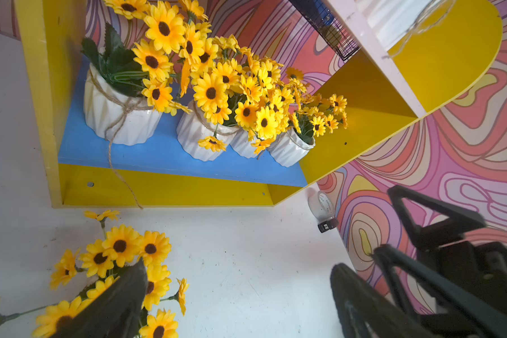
What left-right and up-down translation of the end effector aligns it with the dangling twine located at (x=421, y=17), leaving depth alone (millimeters)?
188mm right / 129mm up
What left-right and up-down translation of the end effector aligns it with the white ribbed sunflower pot located at (x=102, y=110), leaving depth alone (millimeters)?
156mm left / 44mm up
Is the target, the blue board located at (x=160, y=155), left or right of where the fingers are?
left
Suppose you drive the end effector forward by 100mm. Would you still come up short of the blue board located at (x=160, y=155)?
yes
